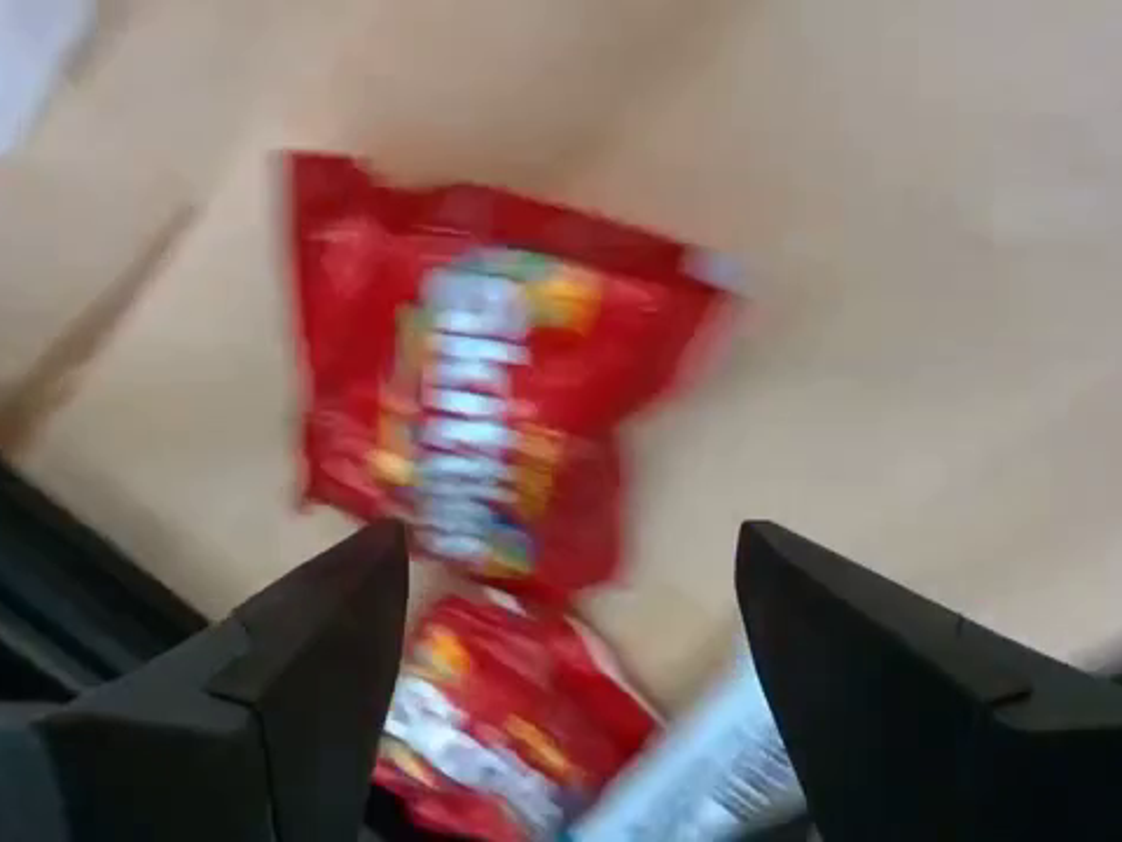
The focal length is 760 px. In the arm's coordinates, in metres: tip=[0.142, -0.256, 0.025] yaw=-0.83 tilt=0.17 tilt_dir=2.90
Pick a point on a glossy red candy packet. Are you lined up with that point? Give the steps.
Glossy red candy packet: at (503, 314)
Spot straight below the gripper: (593, 457)
Offset right in the picture: about -0.015 m
Offset up in the picture: about 0.028 m
Picture right, in the arm's axes = (cos(yaw), sin(yaw)) = (cos(-0.83), sin(-0.83)) = (0.675, -0.738)
Picture up, in the arm's axes = (-sin(yaw), cos(yaw)) = (0.738, 0.675)
Move = offset right * picture right + offset up * picture up = -0.015 * (0.675, -0.738) + 0.028 * (0.738, 0.675) = (0.011, 0.030) m
New position = tip + move = (0.142, -0.256) + (0.011, 0.030) = (0.153, -0.226) m
Distance to move = sqrt(0.011^2 + 0.030^2) = 0.032 m
Lined up (within 0.02 m)? 0.032 >= 0.02, so no
